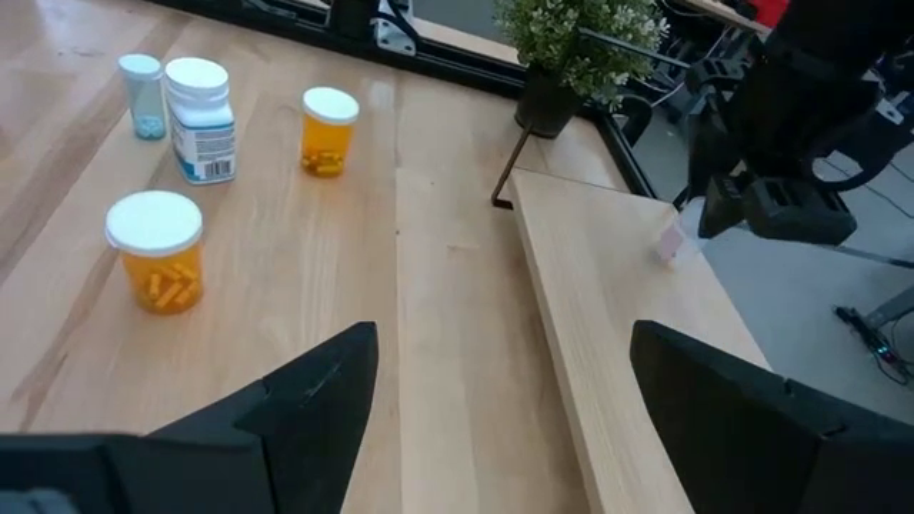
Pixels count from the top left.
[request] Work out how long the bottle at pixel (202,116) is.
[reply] 9.1 centimetres
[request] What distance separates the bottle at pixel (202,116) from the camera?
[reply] 32.6 centimetres
